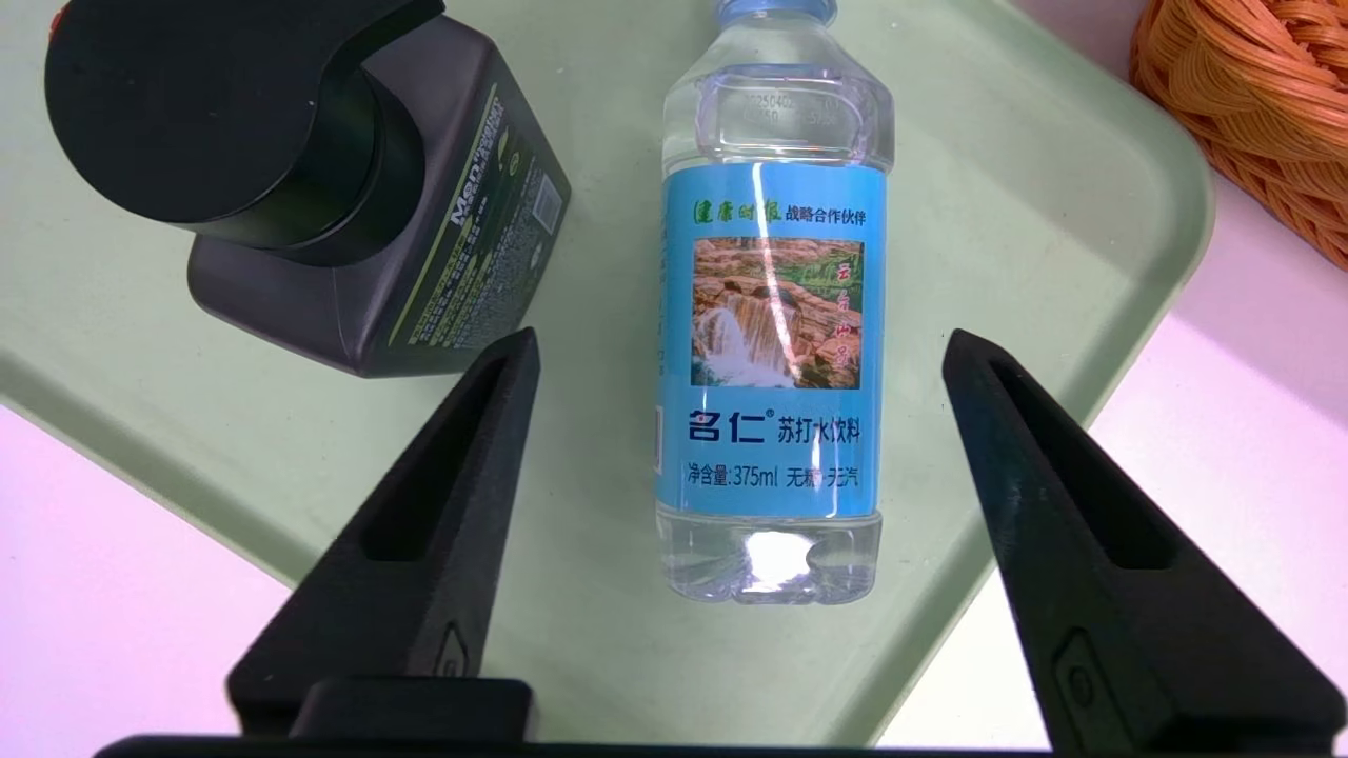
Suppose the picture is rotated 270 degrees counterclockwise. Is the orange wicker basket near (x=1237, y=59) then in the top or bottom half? bottom
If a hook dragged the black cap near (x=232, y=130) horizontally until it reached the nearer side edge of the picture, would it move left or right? left
